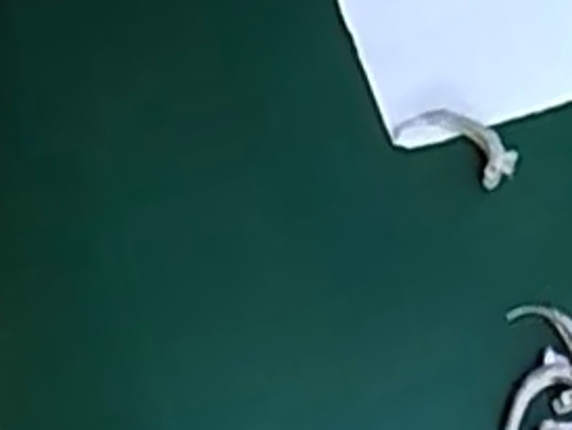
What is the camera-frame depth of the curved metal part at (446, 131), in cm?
25.3
